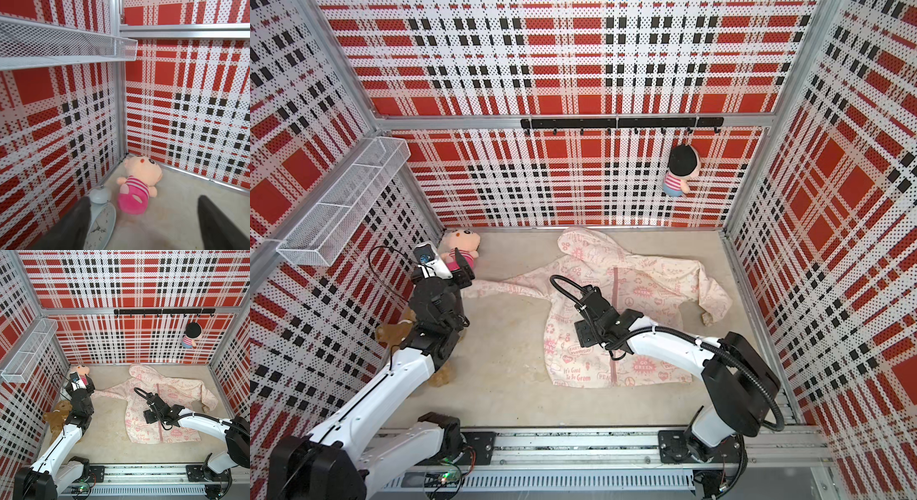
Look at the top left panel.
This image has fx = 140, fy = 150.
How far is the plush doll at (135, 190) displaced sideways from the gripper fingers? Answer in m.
left: 0.019 metres
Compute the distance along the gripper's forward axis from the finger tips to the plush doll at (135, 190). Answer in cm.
20.2 centimetres
